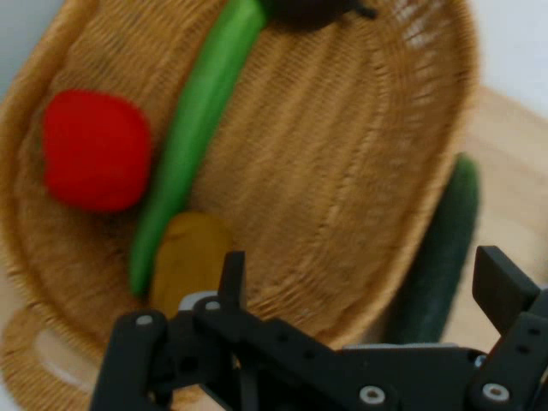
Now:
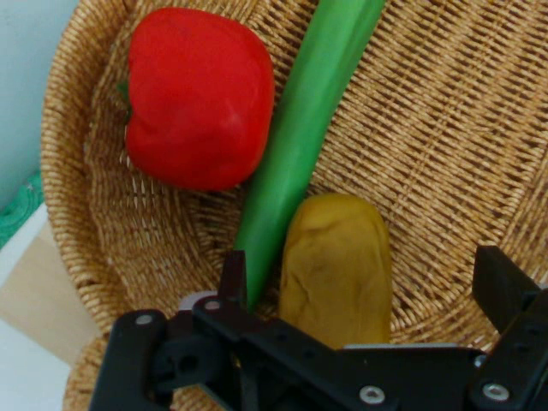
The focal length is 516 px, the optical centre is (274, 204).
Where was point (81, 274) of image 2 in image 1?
[11, 268]
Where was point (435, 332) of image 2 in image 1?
[274, 308]
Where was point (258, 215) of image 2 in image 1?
[145, 229]
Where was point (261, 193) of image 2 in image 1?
[148, 213]
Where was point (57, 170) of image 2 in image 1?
out of view
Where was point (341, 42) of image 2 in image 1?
[204, 106]
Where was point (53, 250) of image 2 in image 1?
out of view
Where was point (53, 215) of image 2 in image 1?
out of view
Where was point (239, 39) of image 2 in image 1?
[121, 110]
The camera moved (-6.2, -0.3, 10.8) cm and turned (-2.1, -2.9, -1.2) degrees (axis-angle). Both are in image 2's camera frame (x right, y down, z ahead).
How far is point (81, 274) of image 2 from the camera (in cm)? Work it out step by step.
In image 1: (11, 268)
Lens distortion: small
Corrected for the turn = (11, 268) rotated by (2.1, 2.9, 1.2) degrees = (43, 242)
Disparity in x = 43 − 81 = -38 px
Pixels from centre = 43 − 274 = -231 px
Depth = (focal length × move right − pixels from centre × move ahead) / disparity = (516 × (-6.2) − (-231) × 10.8) / (-38) = (-3199.2 − (-2494.8)) / (-38) = -704.4 / (-38) = 18.5 cm
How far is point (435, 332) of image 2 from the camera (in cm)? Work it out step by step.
In image 1: (274, 308)
Lens distortion: small
Corrected for the turn = (274, 308) rotated by (2.1, 2.9, 1.2) degrees = (298, 289)
Disparity in x = 298 − 435 = -137 px
Pixels from centre = 298 − 274 = 24 px
Depth = (focal length × move right − pixels from centre × move ahead) / disparity = (516 × (-6.2) − 24 × 10.8) / (-137) = (-3199.2 − 259.2) / (-137) = -3458.4 / (-137) = 25.2 cm
